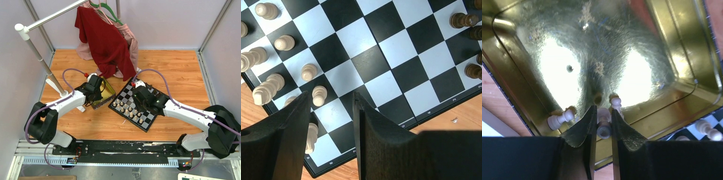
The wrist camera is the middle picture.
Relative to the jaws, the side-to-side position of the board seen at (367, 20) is 3 cm to the right.
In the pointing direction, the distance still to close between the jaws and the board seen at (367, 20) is 9 cm.
